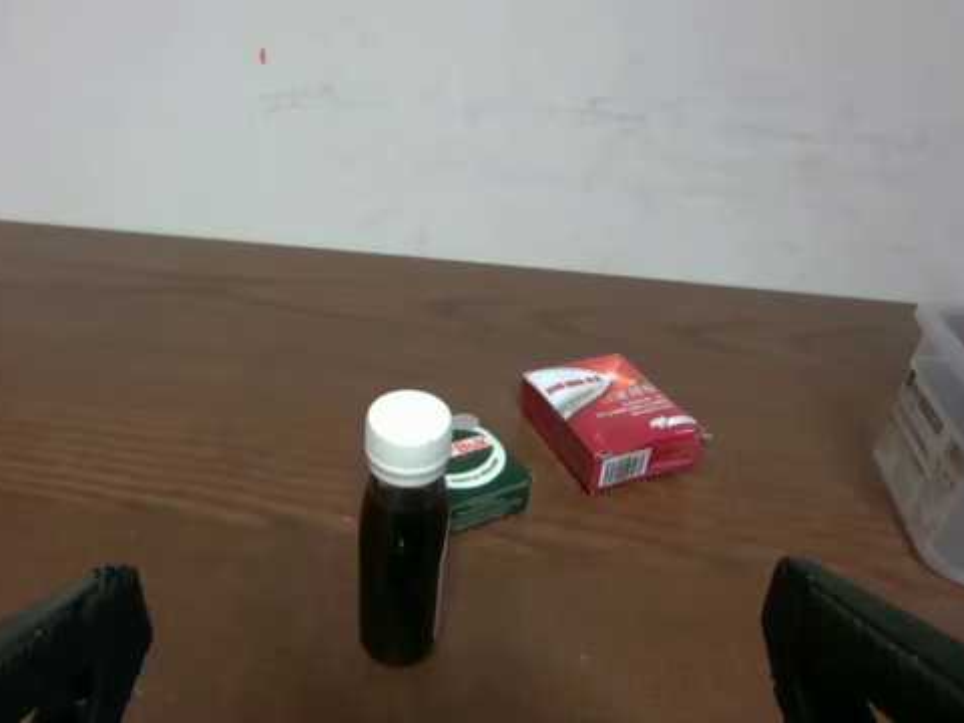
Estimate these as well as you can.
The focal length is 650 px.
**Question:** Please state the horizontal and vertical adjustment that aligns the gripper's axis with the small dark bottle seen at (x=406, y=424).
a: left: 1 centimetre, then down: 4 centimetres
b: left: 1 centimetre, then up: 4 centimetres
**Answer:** a

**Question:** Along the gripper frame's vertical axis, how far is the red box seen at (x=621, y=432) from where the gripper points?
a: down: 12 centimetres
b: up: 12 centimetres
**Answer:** a

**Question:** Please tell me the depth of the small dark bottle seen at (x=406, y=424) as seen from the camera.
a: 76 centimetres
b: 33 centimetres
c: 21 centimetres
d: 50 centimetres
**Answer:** c

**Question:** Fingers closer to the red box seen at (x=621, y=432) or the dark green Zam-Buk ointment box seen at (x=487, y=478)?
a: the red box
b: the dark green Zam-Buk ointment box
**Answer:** b

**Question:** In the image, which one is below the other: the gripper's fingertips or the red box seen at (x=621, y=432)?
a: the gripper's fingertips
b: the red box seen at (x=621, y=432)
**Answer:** a

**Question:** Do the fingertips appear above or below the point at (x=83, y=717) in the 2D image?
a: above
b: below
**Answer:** a

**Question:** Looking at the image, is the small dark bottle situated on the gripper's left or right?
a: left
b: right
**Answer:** a

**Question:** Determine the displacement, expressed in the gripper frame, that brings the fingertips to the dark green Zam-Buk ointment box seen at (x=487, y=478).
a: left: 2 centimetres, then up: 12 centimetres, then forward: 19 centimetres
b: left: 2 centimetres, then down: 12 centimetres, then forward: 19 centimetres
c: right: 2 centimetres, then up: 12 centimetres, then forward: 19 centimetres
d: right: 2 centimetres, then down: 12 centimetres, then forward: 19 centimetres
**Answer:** d

